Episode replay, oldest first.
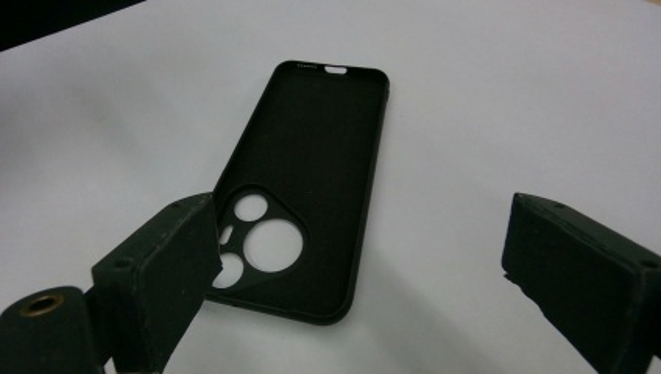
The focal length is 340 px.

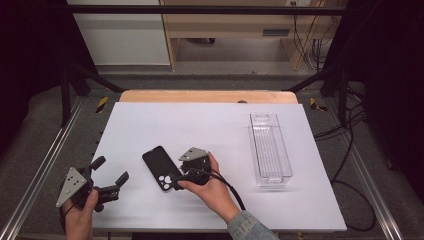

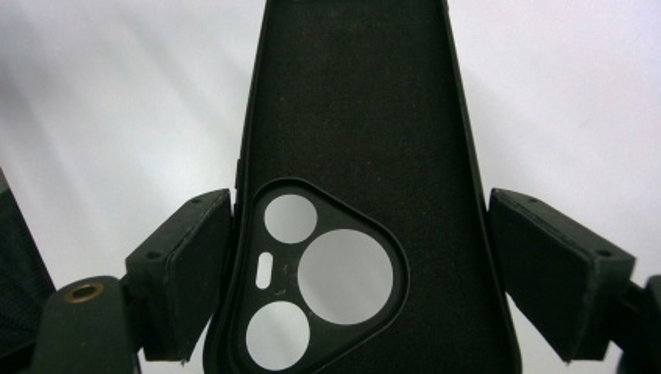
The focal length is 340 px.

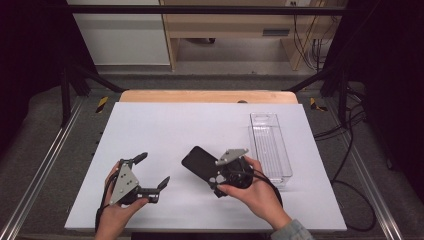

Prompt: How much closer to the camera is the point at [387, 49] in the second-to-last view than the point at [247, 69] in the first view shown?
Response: 5.0 in

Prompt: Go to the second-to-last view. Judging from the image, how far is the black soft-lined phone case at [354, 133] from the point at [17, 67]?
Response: 10.5 in

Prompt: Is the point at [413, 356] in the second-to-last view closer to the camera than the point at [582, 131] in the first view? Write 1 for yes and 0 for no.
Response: 1

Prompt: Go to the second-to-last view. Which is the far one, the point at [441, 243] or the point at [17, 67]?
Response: the point at [17, 67]

